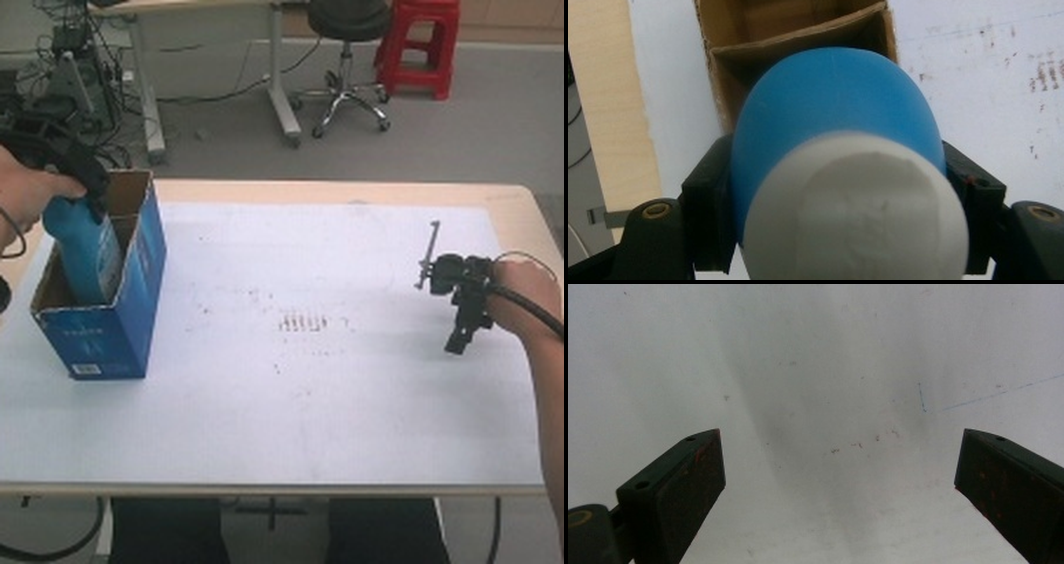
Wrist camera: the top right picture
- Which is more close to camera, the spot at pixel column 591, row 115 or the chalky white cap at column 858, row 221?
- The chalky white cap at column 858, row 221.
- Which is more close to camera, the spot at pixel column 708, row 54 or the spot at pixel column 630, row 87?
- The spot at pixel column 708, row 54.
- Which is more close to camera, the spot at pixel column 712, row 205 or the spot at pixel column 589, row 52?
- The spot at pixel column 712, row 205.
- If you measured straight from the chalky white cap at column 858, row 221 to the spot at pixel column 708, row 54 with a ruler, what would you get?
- Approximately 5.4 inches.
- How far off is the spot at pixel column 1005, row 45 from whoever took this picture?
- Approximately 12.6 inches.
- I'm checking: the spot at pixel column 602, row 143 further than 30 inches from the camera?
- Nope.
